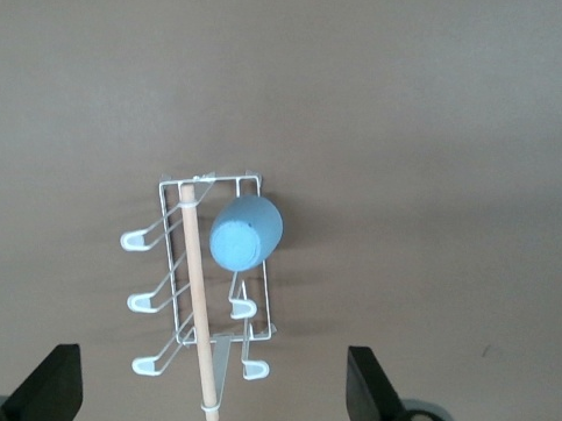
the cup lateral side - Right.
